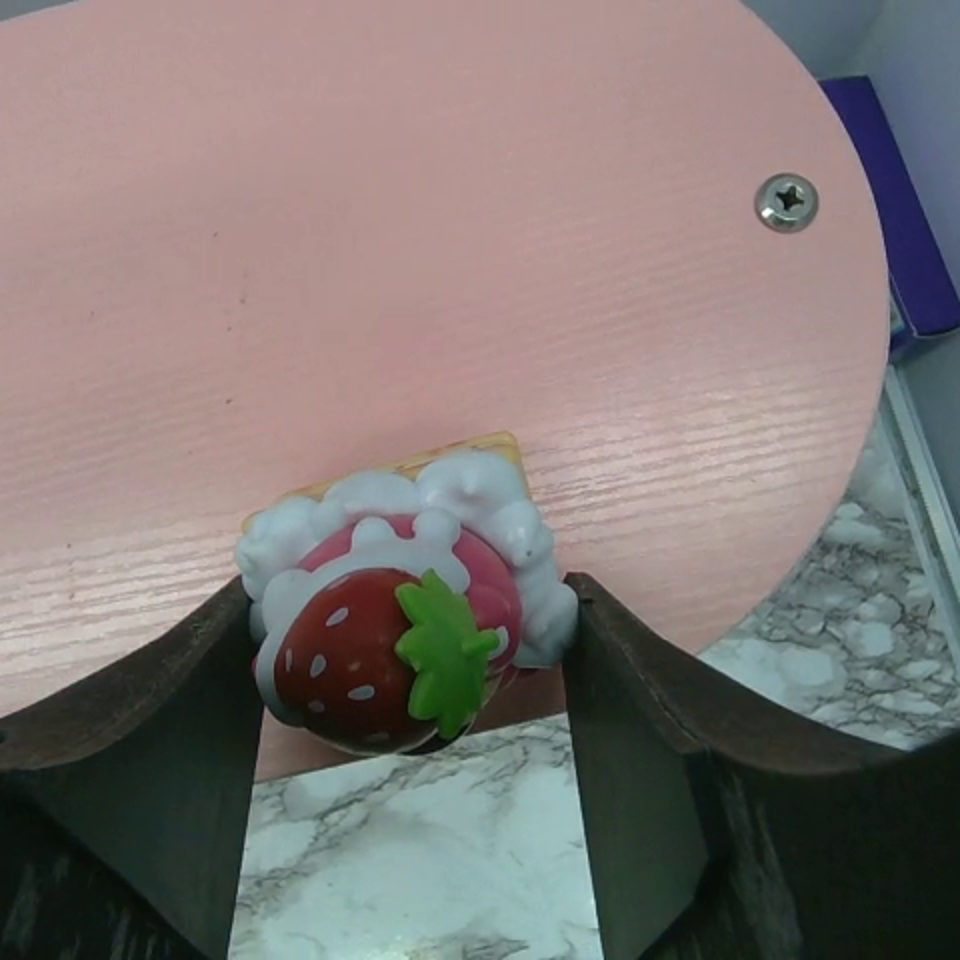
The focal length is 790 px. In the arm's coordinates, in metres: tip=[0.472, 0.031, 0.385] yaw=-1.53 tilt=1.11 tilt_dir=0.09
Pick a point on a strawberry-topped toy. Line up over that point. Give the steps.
Strawberry-topped toy: at (395, 625)
Going straight down, the gripper lands at: (417, 587)
Gap right in the picture ≈ 0.003 m
Gap up in the picture ≈ -0.010 m
Picture right, in the arm's axes = (cos(yaw), sin(yaw)) = (cos(-1.53), sin(-1.53)) = (0.041, -0.999)
Picture up, in the arm's axes = (-sin(yaw), cos(yaw)) = (0.999, 0.041)
Move = gap right * picture right + gap up * picture up = 0.003 * (0.041, -0.999) + (-0.010) * (0.999, 0.041) = (-0.010, -0.003) m
Target = tip + move = (0.472, 0.031) + (-0.010, -0.003) = (0.462, 0.028) m
Distance to move = sqrt((-0.010)^2 + (-0.003)^2) = 0.010 m
Lined up already (within 0.02 m)? 0.010 < 0.02, so yes
